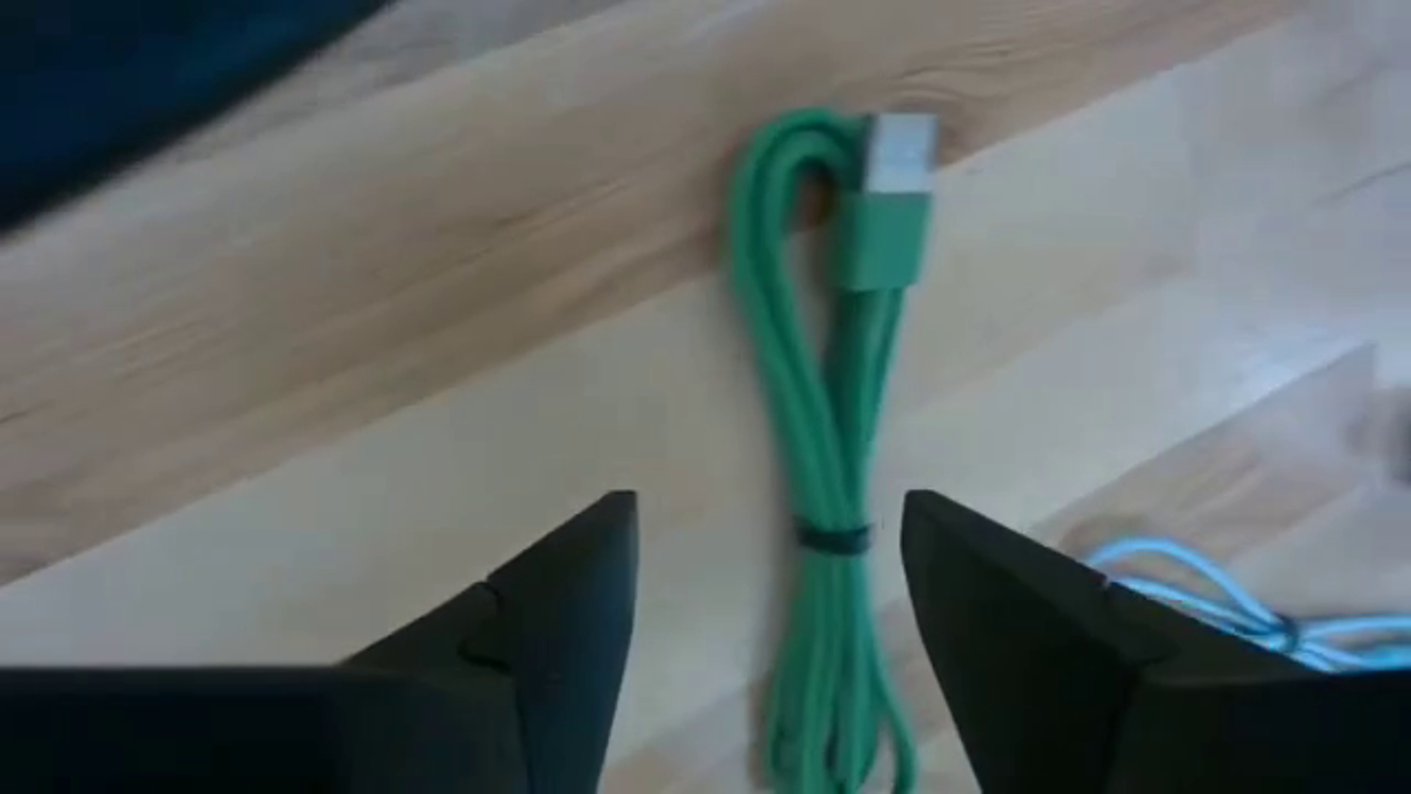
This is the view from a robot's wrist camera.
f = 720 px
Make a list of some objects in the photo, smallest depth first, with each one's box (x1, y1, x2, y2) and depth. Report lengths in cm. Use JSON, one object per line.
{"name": "dark blue object", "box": [0, 0, 386, 229], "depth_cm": 9.1}
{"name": "green USB cable", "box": [730, 110, 937, 794], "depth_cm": 15.3}
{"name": "light blue cable", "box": [1085, 538, 1411, 673], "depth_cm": 20.5}

